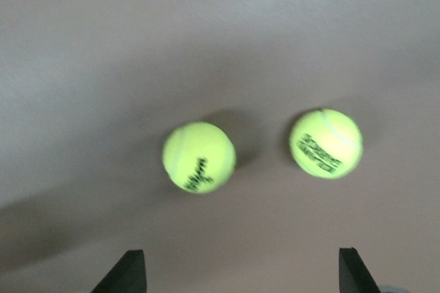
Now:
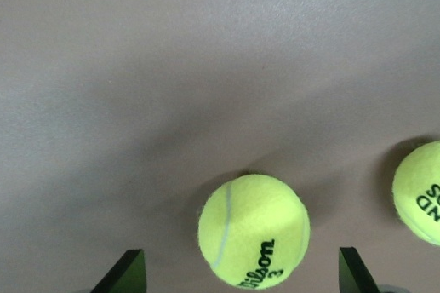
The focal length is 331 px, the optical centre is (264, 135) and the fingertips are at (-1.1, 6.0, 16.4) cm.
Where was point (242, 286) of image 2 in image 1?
[188, 189]
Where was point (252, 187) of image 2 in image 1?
[197, 128]
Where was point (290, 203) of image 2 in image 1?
[220, 139]
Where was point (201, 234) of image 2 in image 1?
[165, 155]
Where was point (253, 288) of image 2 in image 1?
[196, 191]
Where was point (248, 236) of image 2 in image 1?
[192, 155]
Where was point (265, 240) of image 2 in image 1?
[201, 158]
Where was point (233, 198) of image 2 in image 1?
[185, 134]
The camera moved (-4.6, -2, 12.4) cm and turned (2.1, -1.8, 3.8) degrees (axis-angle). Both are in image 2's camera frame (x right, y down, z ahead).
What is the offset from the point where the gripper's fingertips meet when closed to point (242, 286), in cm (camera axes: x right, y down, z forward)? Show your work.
In image 1: (188, 189)
Lens distortion: small
Without the rotation = (188, 189) rotated by (-2.1, 1.8, -3.8) degrees = (203, 206)
Shift in y = 206 - 286 = -80 px
Pixels from centre = 206 - 135 = 71 px
Depth = (focal length · move down - pixels from centre · move ahead) / shift = (331 · (-2) - 71 · 12.4) / (-80) = (-662 - 880.4) / (-80) = -1542.4 / (-80) = 19.3 cm
Right of the camera = (x - centre x) · depth / focal length = (242 - 264) · 19.3 / 331 = -1.3 cm
Down from the camera = (y - centre y) · depth / focal length = (286 - 135) · 19.3 / 331 = 8.8 cm
Offset = (right, down, depth) - fingertips = (-1.3, 8.8, 19.3) - (-1.1, 6.0, 16.4) = (-0.2, 2.8, 2.9) cm
Between the fingers? no
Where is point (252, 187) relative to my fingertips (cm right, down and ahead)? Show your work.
In image 1: (197, 128)
Lens distortion: small
Without the rotation = (197, 128) rotated by (-2.1, 1.8, -3.8) degrees = (208, 144)
Shift in x = 208 - 252 = -44 px
Pixels from centre = 208 - 264 = -56 px
Depth = (focal length · move right - pixels from centre · move ahead) / shift = (331 · (-4.6) - (-56) · 12.4) / (-44) = (-1522.6 - (-694.4)) / (-44) = -828.2 / (-44) = 18.8 cm
Right of the camera = (x - centre x) · depth / focal length = (252 - 264) · 18.8 / 331 = -0.7 cm
Down from the camera = (y - centre y) · depth / focal length = (187 - 135) · 18.8 / 331 = 3.0 cm
Offset = (right, down, depth) - fingertips = (-0.7, 3.0, 18.8) - (-1.1, 6.0, 16.4) = (0.4, -3.0, 2.4) cm
Between the fingers? no
